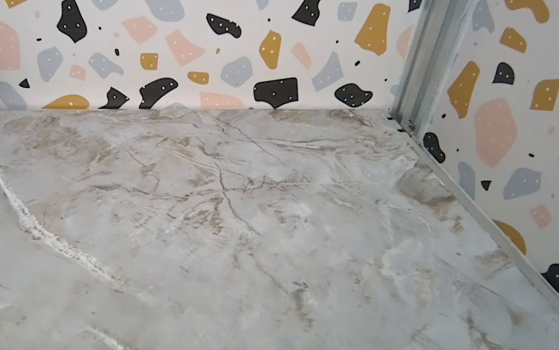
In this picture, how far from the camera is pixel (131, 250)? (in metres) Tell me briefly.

In camera coordinates, pixel (131, 250) has a depth of 0.265 metres.

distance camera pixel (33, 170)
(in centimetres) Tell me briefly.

Pixel (33, 170) sits 31.9 centimetres from the camera.

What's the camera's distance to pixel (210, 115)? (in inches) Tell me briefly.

Looking through the camera, pixel (210, 115) is about 17.5 inches away.

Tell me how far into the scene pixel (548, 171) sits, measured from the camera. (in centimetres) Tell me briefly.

The estimated depth of pixel (548, 171) from the camera is 39.4 centimetres.

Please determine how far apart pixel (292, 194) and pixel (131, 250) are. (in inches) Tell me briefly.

distance from pixel (292, 194) to pixel (131, 250) is roughly 5.7 inches

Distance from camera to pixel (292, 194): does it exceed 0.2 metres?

yes

